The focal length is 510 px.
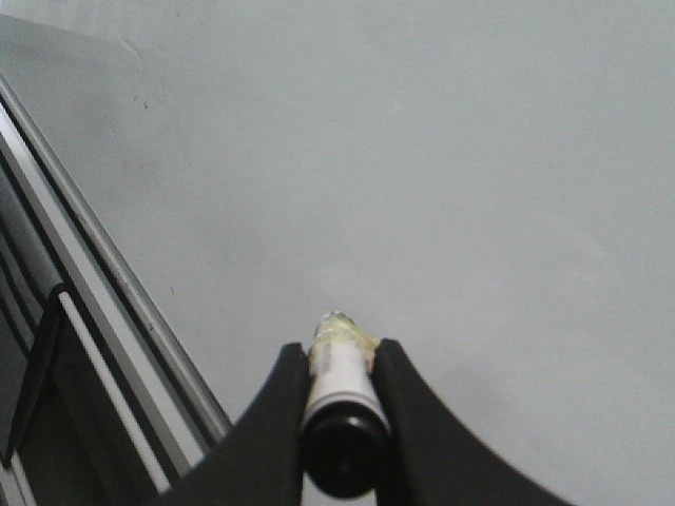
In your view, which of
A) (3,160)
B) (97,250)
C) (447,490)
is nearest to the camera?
(447,490)

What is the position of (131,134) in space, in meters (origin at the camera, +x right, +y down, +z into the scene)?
(-0.166, -0.085, 0.410)

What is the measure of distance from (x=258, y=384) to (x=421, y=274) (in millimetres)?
138

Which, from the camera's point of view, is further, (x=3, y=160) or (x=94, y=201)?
(x=3, y=160)

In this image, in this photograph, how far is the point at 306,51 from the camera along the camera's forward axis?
28.0 cm

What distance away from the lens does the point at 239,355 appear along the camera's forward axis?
330 mm

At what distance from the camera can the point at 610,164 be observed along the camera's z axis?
187mm

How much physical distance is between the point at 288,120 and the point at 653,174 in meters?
0.184

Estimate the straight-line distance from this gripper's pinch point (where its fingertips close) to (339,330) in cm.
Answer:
1.8

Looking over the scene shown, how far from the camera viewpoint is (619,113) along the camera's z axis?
0.605 ft

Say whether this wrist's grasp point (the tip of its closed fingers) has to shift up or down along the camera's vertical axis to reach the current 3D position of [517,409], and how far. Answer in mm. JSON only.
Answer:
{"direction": "down", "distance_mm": 37}

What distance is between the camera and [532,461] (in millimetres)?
210

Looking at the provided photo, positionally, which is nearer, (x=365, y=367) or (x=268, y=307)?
(x=365, y=367)

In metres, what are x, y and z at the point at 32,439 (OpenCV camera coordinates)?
(-0.364, 0.231, 0.612)

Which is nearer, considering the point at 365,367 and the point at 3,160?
the point at 365,367

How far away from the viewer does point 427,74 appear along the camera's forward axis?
23.3 cm

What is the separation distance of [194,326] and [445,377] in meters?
0.196

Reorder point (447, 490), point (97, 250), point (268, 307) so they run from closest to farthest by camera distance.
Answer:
point (447, 490)
point (268, 307)
point (97, 250)

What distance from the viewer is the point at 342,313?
0.268 m

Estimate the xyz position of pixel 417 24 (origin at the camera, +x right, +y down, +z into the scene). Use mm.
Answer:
(34, -98, 235)

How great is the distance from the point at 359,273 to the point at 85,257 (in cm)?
32.6

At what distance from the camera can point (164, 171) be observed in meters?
0.380

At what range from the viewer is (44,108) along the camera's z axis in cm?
52.1

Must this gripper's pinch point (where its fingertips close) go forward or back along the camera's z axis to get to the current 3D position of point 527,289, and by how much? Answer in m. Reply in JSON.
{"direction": "forward", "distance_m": 0.091}

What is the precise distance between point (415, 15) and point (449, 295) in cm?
12.7

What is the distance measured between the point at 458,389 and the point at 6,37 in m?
0.631

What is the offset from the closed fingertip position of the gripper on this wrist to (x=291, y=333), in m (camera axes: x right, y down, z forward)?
(-0.030, 0.021, 0.181)
